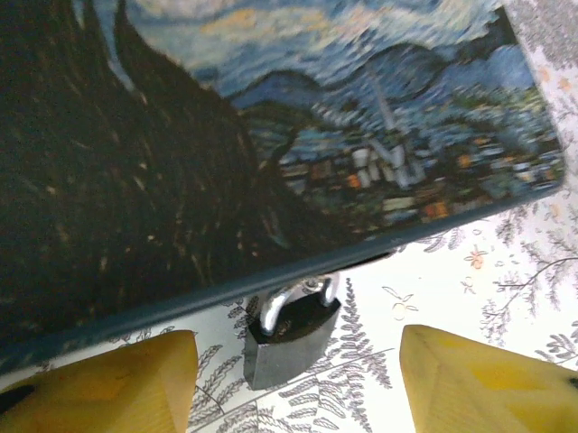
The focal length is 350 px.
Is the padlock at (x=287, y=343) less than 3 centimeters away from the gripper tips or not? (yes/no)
Yes

